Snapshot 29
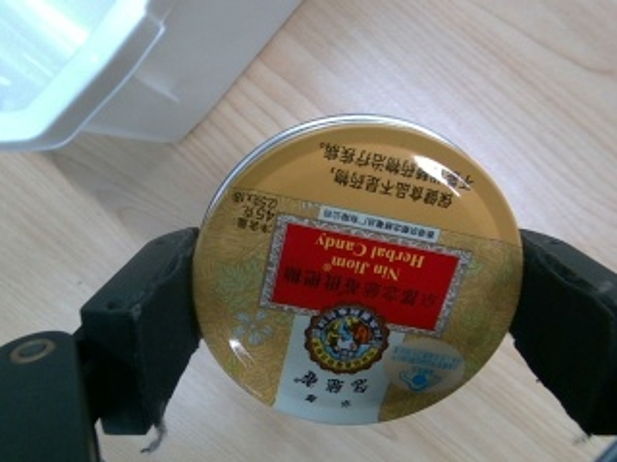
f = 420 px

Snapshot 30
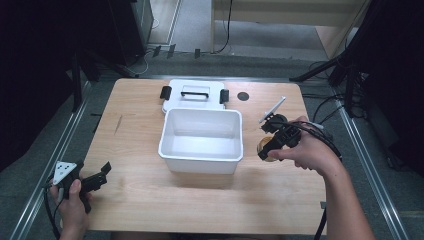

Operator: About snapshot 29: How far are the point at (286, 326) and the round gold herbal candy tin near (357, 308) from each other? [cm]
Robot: 1.4 centimeters
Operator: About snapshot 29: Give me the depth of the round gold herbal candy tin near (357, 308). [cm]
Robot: 7.7 centimeters
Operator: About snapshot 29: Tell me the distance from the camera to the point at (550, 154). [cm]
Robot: 22.1 centimeters
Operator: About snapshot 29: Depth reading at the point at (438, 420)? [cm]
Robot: 24.0 centimeters
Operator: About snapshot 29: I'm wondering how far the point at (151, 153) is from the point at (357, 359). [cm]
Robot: 18.5 centimeters
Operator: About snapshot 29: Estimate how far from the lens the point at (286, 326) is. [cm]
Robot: 7.8 centimeters
